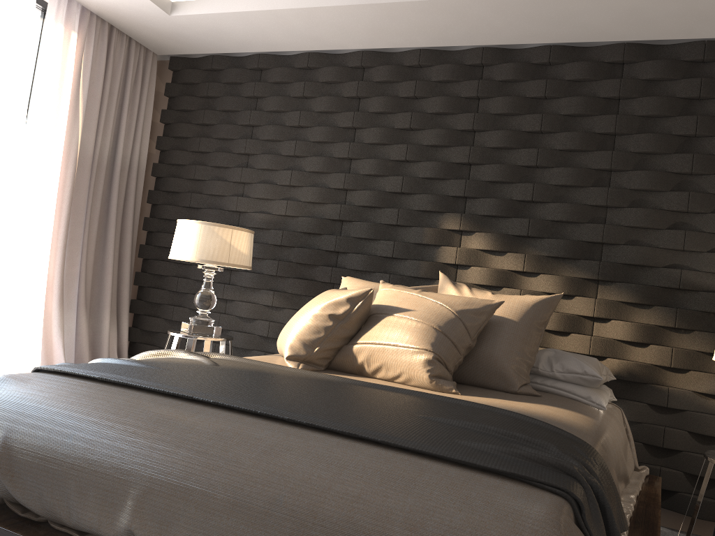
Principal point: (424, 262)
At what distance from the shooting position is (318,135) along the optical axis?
3.97 m

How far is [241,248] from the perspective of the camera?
137 inches

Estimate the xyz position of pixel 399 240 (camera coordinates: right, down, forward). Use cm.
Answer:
(-16, -13, 373)

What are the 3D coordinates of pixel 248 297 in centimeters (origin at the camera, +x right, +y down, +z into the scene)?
(-117, 24, 408)

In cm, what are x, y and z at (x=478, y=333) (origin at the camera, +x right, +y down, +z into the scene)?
(23, 31, 266)

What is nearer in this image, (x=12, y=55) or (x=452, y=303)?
(x=452, y=303)

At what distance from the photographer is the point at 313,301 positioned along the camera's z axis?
8.92ft

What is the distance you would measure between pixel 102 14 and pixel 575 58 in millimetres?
2968

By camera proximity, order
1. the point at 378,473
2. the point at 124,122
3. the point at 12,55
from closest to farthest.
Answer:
the point at 378,473 < the point at 12,55 < the point at 124,122

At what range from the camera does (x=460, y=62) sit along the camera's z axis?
12.1ft

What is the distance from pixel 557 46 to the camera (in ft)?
11.4

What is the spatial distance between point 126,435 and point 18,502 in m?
0.39

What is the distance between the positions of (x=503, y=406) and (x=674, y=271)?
1.39 meters

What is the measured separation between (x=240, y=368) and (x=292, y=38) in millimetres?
2457

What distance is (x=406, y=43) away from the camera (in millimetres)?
3742

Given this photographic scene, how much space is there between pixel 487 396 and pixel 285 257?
79.6 inches

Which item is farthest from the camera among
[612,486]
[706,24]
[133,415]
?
[706,24]

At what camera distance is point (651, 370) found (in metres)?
3.12

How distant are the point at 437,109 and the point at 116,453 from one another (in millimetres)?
2694

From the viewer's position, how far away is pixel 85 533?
5.12ft

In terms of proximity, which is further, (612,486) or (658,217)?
(658,217)

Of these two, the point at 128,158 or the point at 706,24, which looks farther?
the point at 128,158

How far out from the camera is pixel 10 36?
338 centimetres
